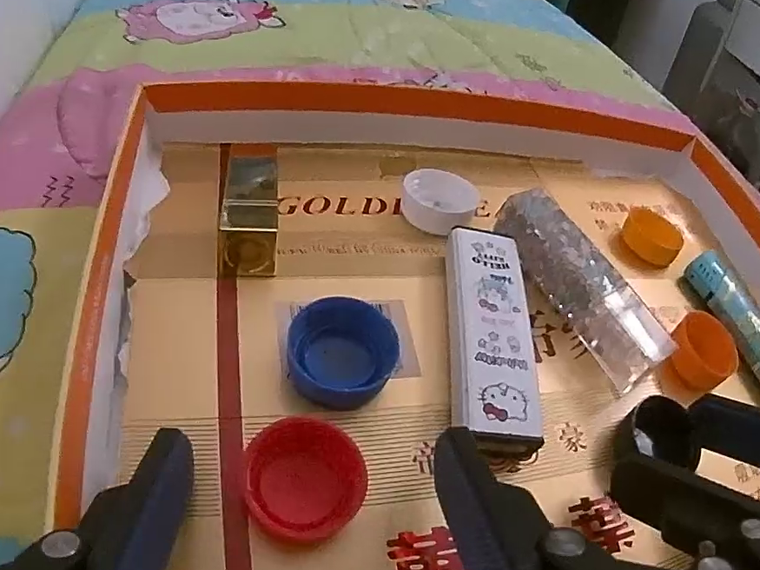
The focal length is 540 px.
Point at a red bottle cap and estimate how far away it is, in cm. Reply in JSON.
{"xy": [306, 475], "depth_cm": 12.9}
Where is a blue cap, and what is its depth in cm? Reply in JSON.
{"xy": [340, 346], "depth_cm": 15.0}
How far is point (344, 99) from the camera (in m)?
0.217
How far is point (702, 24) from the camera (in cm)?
116.9
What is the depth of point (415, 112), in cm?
22.4
